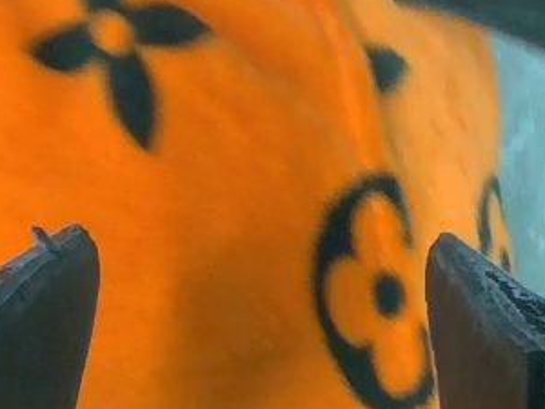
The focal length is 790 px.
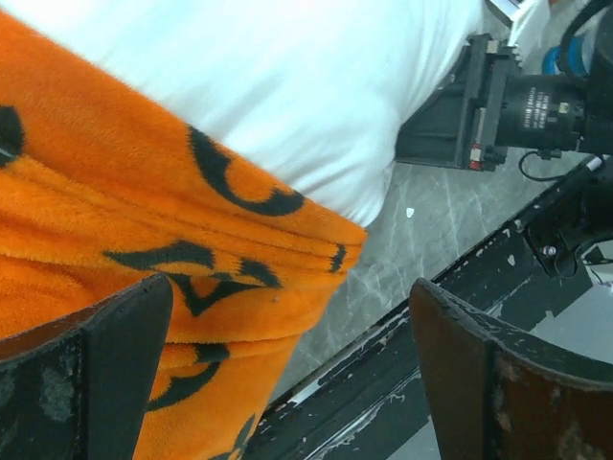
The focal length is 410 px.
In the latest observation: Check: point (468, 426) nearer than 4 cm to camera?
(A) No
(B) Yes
A
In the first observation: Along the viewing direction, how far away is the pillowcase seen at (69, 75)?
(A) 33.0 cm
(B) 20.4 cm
B
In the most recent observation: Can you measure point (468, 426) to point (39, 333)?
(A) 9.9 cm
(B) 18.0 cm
A
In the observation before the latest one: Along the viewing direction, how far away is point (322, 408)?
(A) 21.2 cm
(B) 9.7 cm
A
